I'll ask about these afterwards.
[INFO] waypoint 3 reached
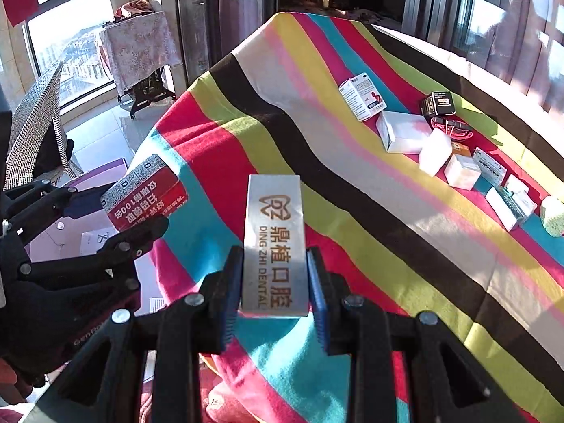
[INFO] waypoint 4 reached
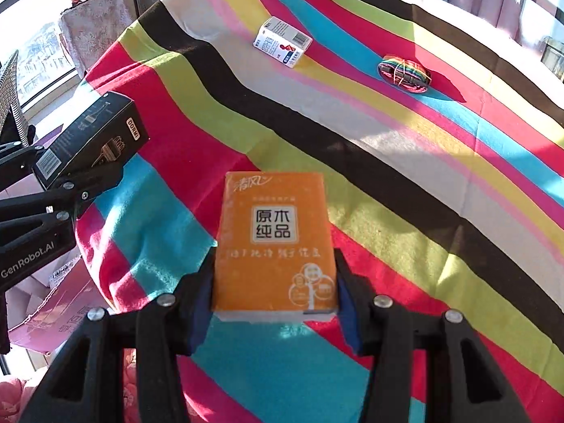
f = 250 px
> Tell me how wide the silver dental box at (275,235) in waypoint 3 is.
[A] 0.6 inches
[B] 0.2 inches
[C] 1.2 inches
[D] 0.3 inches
[C]
